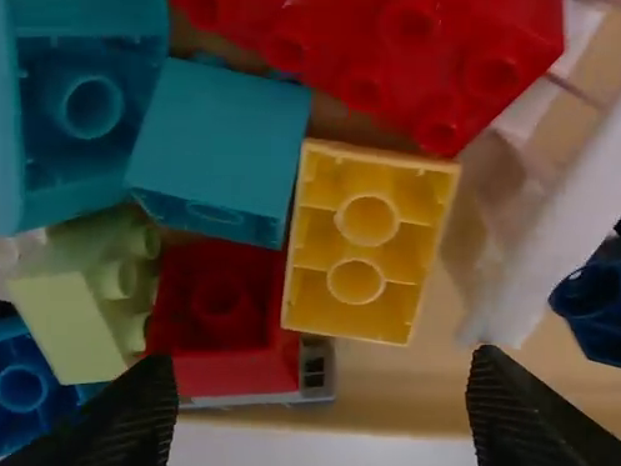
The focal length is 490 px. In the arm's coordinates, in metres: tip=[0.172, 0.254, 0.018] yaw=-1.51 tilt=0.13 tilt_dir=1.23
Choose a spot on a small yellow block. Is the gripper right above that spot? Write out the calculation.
Small yellow block: at (370, 206)
Where the gripper would land: (334, 316)
Offset right in the image ≈ 0.008 m
Offset up in the image ≈ 0.026 m
Image right, in the arm's axes = (cos(yaw), sin(yaw)) = (cos(-1.51), sin(-1.51)) = (0.061, -0.998)
Image up, in the arm's axes = (-sin(yaw), cos(yaw)) = (0.998, 0.061)
Move = offset right × image right + offset up × image up = 0.008 × (0.061, -0.998) + 0.026 × (0.998, 0.061) = (0.026, -0.006) m
Target = tip + move = (0.172, 0.254) + (0.026, -0.006) = (0.198, 0.248) m
Length of the move = √(0.026² + (-0.006)²) = 0.027 m
Lined up (within 0.02 m)? 0.027 ≥ 0.02, so no
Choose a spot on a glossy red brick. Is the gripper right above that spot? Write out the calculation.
Glossy red brick: at (215, 320)
Where the gripper would land: (334, 316)
Offset right in the image ≈ -0.028 m
Offset up in the image ≈ -0.003 m
Image right, in the arm's axes = (cos(yaw), sin(yaw)) = (cos(-1.51), sin(-1.51)) = (0.061, -0.998)
Image up, in the arm's axes = (-sin(yaw), cos(yaw)) = (0.998, 0.061)
Move = offset right × image right + offset up × image up = -0.028 × (0.061, -0.998) + (-0.003) × (0.998, 0.061) = (-0.005, 0.028) m
Target = tip + move = (0.172, 0.254) + (-0.005, 0.028) = (0.167, 0.282) m
Length of the move = √((-0.005)² + 0.028²) = 0.028 m
Lined up (within 0.02 m)? 0.028 ≥ 0.02, so no
